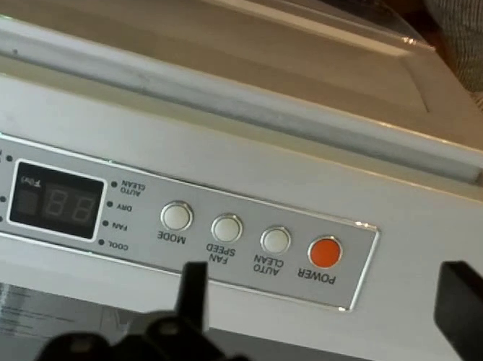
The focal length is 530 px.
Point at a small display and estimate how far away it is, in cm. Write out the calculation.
Position in the image: (56, 195)
Opposite edges: (13, 190), (98, 210)
Size in pixels = √((98 − 13)² + (210 − 190)²) = 87 px
Physical size ≈ 4.0 cm
Distance from the camera = focal length × physical size / size in pixels = 530 × 4.0 / 87 = 24.4 cm
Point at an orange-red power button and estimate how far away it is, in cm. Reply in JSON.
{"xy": [326, 246], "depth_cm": 26.8}
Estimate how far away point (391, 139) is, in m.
0.26
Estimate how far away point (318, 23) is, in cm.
35.6
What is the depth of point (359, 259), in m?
0.27
